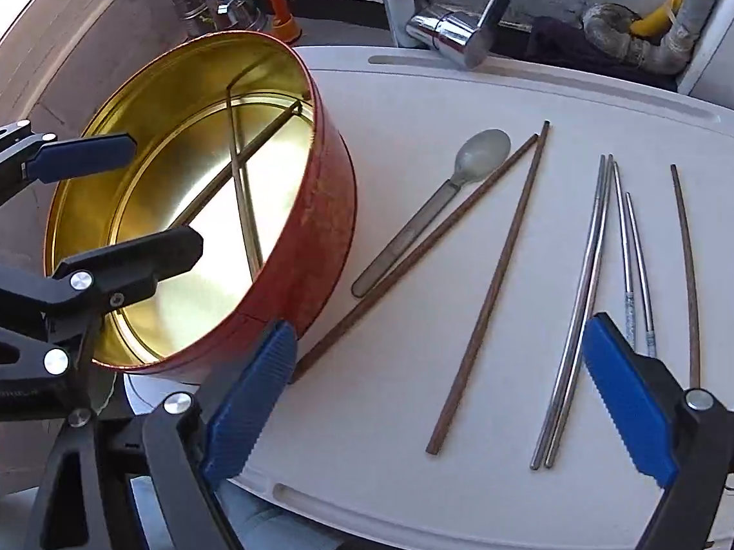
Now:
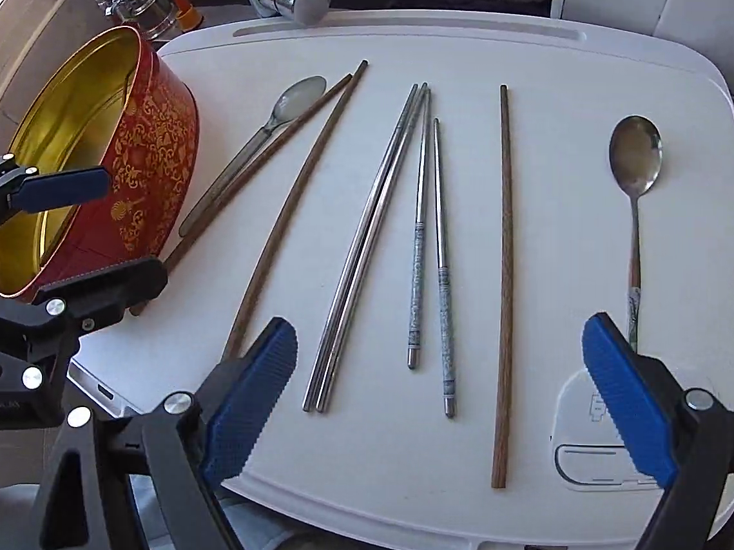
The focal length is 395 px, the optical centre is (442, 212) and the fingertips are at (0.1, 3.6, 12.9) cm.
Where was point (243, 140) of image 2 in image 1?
[425, 193]
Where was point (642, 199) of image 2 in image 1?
out of view
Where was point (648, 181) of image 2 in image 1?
out of view
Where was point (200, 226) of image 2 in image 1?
[381, 286]
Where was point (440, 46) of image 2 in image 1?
[602, 114]
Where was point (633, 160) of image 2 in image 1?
out of view
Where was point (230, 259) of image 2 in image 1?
[430, 326]
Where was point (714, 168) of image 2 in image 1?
out of view
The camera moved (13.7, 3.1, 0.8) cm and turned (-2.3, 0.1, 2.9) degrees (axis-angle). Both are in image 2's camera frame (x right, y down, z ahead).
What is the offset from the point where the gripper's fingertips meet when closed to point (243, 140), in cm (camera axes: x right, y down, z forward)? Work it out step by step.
Match in image 1: (425, 193)
Lens distortion: too large to triangulate
Estimated depth ≈ 27.3 cm
Right of the camera ≈ -15.3 cm
Down from the camera ≈ -5.6 cm
From the fingertips = (right, down, depth) − fingertips = (-15.3, -5.6, 27.3) − (0.1, 3.6, 12.9) = (-15.4, -9.2, 14.4) cm
Between the fingers? no
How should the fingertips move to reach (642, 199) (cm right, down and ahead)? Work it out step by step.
Match in image 1: out of view, so can't triangulate
Estimated depth ≈ 22.5 cm
Right of the camera ≈ 12.5 cm
Down from the camera ≈ -0.8 cm
From the fingertips = (right, down, depth) − fingertips = (12.5, -0.8, 22.5) − (0.1, 3.6, 12.9) = (12.4, -4.4, 9.6) cm
Between the fingers? no
